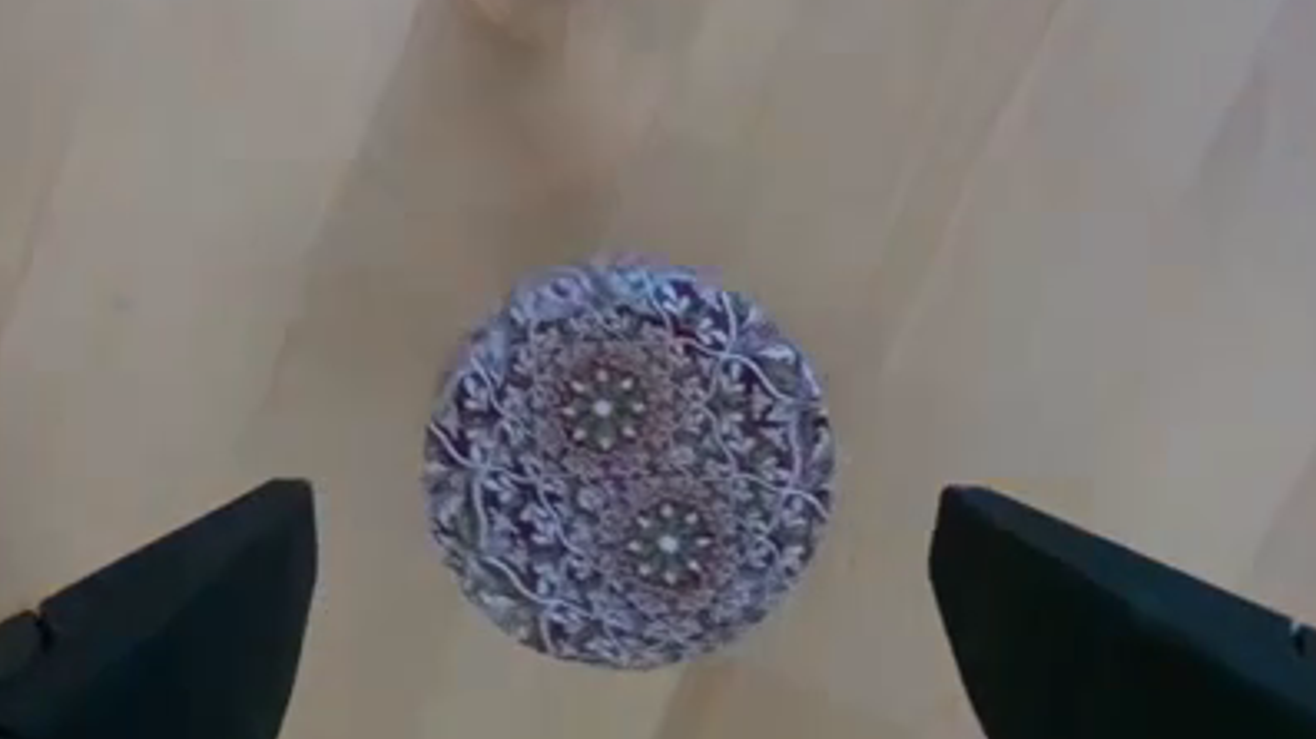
Prompt: Would a ruler show the small purple patterned disc as wider than 40 mm? (Y/N)
Response: Y.

Prompt: what is distance of the small purple patterned disc to the camera
Give it in mm.
Response: Looks like 162 mm.

